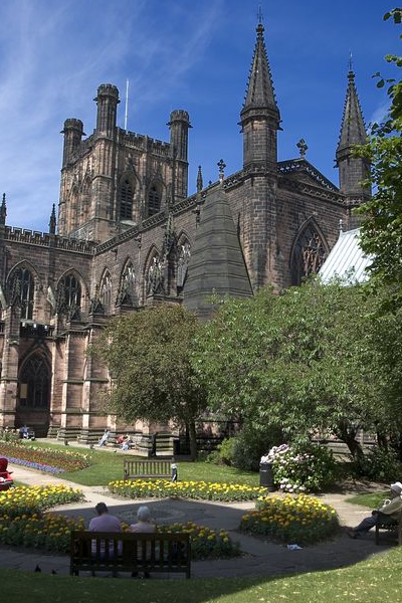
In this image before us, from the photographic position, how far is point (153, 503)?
48.8 feet

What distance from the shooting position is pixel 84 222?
206ft

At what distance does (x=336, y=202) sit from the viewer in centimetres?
4109

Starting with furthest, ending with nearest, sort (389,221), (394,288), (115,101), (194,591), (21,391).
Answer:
(115,101), (21,391), (394,288), (389,221), (194,591)

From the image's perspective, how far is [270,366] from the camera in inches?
755

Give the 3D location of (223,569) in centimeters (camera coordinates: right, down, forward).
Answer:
(33, 392, 908)

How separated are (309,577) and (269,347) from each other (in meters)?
12.4

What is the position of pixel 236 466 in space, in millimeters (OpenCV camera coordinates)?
(1364, 6321, 23837)

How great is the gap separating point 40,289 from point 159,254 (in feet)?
44.2

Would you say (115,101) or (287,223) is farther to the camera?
(115,101)

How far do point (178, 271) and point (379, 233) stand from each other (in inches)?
1197

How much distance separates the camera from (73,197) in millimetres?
66504

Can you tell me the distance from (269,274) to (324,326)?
16279 mm

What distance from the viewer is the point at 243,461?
76.3ft

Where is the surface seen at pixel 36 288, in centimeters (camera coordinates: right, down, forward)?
(-1423, -108, 5432)

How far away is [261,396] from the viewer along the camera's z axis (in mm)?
18833

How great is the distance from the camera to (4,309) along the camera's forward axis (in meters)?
48.4

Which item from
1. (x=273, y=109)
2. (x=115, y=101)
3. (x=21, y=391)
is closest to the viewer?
(x=273, y=109)

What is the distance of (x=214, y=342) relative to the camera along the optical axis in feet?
74.2

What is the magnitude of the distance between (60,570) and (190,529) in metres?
2.38

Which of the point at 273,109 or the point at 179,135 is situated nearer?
the point at 273,109

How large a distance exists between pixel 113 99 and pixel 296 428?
51884 mm

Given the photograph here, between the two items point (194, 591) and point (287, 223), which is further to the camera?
point (287, 223)
